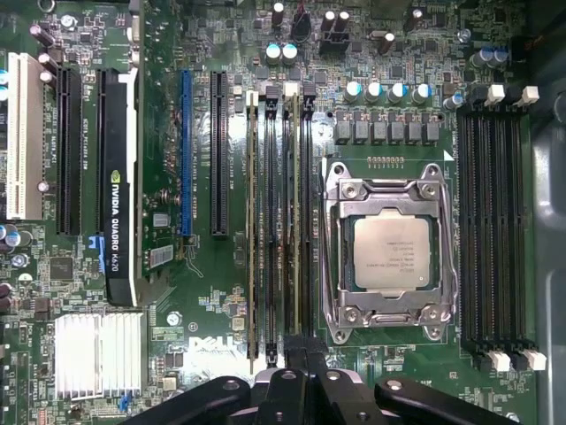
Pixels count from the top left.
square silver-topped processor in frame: Yes.
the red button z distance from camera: No red button in this image.
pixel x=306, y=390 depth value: 11.0 cm.
